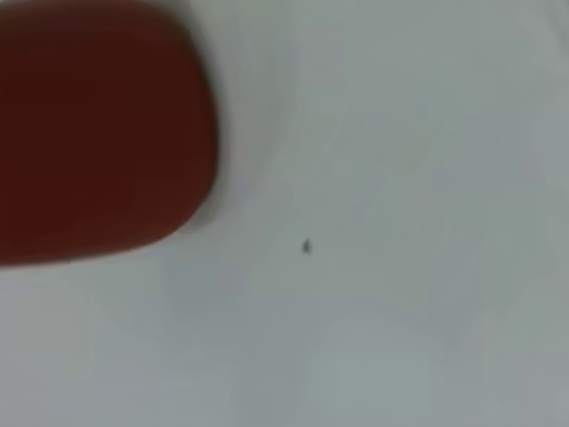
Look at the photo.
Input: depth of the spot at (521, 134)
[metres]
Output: 0.278 meters
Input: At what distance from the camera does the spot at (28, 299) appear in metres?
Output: 0.566 meters
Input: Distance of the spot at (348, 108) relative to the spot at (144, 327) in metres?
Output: 0.175 meters
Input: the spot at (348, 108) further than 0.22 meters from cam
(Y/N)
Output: Y
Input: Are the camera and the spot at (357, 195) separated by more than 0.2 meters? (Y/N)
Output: Y
